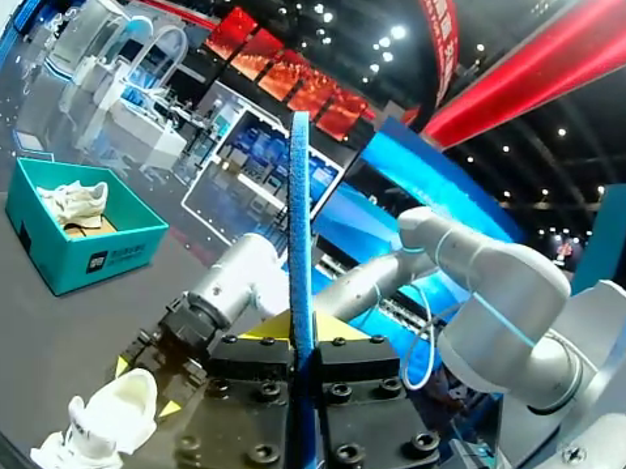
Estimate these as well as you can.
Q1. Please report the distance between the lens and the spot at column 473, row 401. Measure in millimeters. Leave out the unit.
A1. 2282

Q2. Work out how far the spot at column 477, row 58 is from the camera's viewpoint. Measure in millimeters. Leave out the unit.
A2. 3082

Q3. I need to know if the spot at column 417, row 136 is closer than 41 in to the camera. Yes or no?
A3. no

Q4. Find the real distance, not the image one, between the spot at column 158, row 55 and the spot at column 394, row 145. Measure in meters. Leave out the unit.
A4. 5.207

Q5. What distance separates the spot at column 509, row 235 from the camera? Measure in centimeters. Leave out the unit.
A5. 227.6

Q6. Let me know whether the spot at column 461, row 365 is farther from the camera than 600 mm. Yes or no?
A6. no

